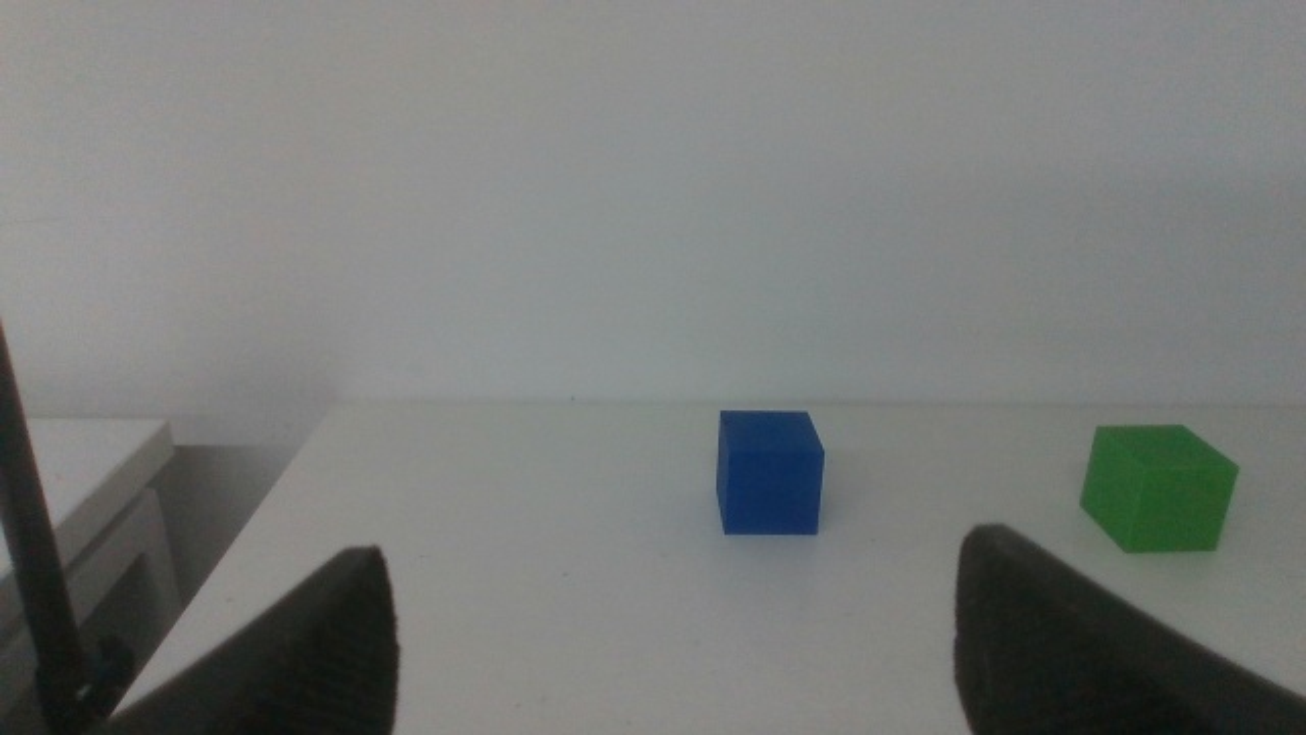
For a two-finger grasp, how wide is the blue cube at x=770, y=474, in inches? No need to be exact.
That'd be about 2 in.
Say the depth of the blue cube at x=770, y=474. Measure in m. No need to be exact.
Around 0.49 m.
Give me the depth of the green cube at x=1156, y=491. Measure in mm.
The camera is 472 mm from the green cube at x=1156, y=491.
